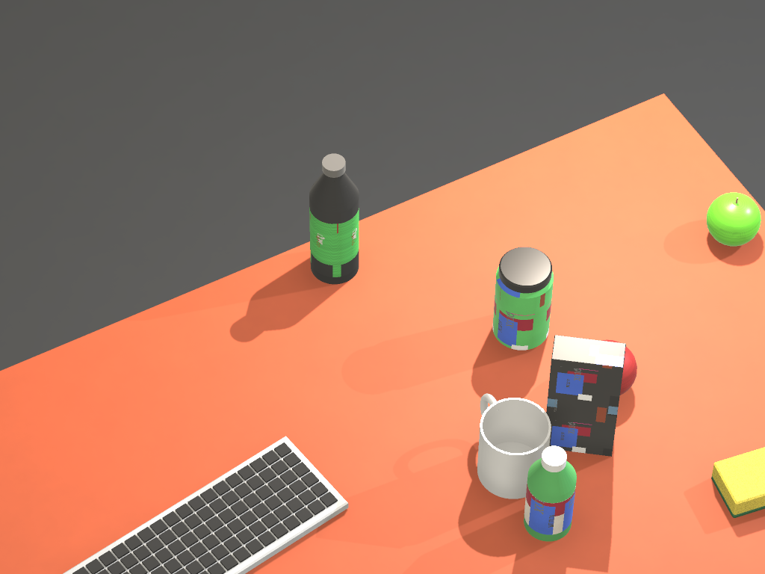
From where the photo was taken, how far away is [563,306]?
3.429 m

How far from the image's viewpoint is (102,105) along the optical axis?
457.5 cm

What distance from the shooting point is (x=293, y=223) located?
440.5 cm

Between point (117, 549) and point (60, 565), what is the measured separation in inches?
2.87

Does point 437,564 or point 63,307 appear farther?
point 63,307

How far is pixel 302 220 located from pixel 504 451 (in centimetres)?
121.5

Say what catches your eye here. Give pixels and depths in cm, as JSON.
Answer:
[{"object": "box", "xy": [584, 394], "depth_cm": 318.3}, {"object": "bottle", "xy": [334, 223], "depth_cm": 335.3}]

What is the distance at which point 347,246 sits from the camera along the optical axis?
3.395 metres

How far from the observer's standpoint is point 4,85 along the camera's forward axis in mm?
4603

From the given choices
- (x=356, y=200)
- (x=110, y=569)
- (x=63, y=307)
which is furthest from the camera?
(x=63, y=307)

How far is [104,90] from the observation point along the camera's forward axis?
181.03 inches

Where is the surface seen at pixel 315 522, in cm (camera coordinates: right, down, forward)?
(-8.3, 29.0, 319.2)

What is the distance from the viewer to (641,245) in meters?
3.496

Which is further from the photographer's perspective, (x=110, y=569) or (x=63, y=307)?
(x=63, y=307)

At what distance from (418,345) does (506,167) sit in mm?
338

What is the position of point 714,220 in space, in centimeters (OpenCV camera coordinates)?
(44.4, -8.9, 346.1)

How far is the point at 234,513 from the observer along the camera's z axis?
3.199m

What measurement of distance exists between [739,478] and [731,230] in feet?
1.291
